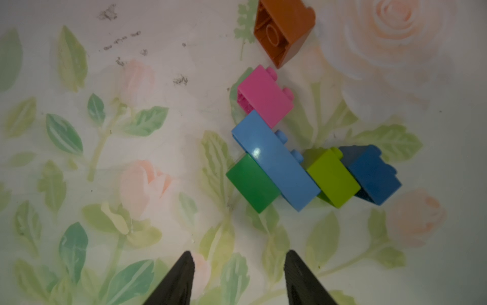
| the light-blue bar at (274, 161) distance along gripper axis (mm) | 38 |
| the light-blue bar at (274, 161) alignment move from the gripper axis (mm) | right: 22 and up: 36 |
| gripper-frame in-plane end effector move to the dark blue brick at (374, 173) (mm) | right: 89 and up: 29 |
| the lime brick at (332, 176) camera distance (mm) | 113 |
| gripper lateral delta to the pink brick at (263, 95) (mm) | right: 14 |
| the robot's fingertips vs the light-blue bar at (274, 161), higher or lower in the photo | lower |
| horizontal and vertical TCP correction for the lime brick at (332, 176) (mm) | right: 61 and up: 28 |
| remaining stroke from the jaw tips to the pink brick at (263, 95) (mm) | 53 |
